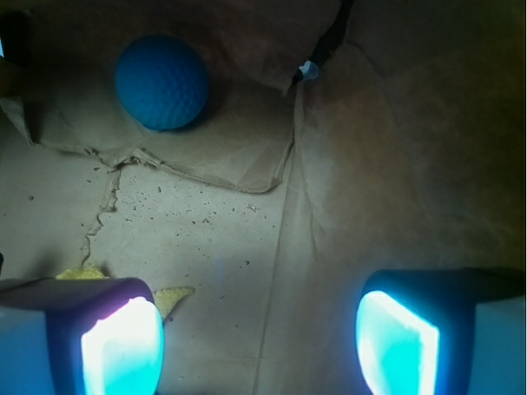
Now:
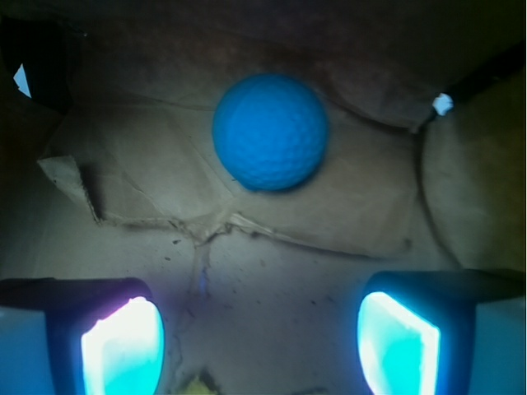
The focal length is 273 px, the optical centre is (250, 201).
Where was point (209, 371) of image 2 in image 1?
[108, 265]
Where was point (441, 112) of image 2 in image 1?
[305, 78]
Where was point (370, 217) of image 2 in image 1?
[243, 159]
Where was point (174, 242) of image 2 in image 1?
[95, 169]
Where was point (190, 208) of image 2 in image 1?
[107, 143]
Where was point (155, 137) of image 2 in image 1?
[86, 86]
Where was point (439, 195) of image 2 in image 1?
[302, 146]
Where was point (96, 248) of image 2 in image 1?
[39, 170]
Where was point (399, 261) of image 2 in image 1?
[260, 194]
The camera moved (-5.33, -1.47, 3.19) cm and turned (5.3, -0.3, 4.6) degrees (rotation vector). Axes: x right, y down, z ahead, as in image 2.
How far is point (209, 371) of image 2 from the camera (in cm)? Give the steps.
Same point in image 1: (108, 265)
Lens distortion: too large to triangulate
Estimated depth ≈ 10.1 cm
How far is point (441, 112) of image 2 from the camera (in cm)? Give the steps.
Same point in image 1: (305, 78)
Lens distortion: too large to triangulate
Estimated depth ≈ 10.5 cm
